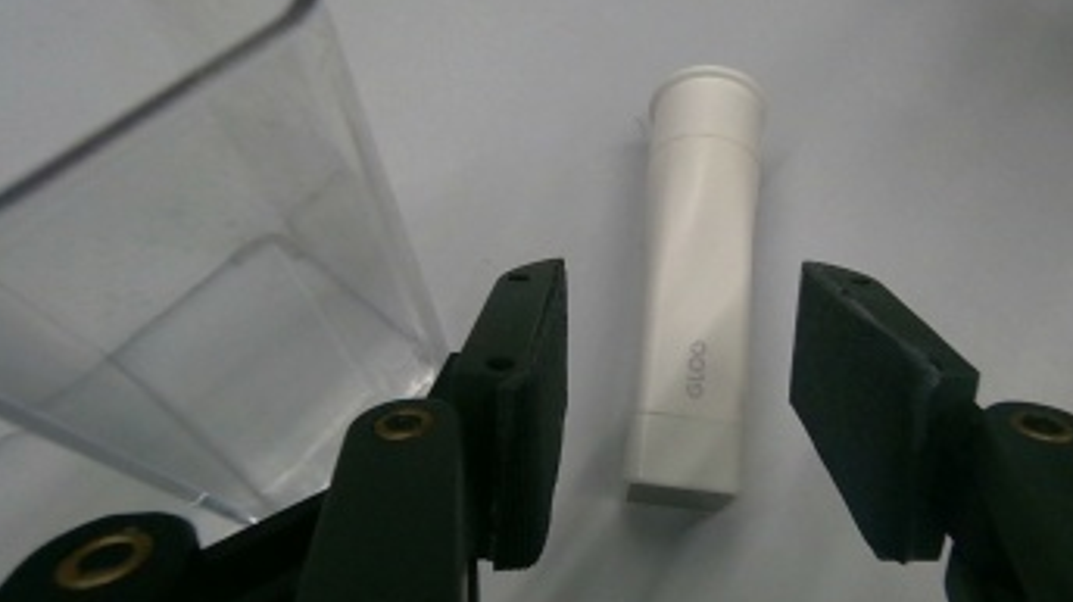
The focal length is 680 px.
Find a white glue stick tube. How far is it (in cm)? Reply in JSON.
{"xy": [706, 107], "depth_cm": 13.9}
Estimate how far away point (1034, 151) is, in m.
0.176
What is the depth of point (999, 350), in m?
0.147
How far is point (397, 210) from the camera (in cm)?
15.1
